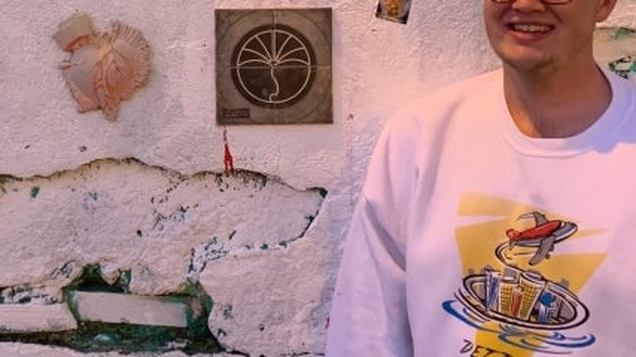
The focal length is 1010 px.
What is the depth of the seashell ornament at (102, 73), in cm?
208.0
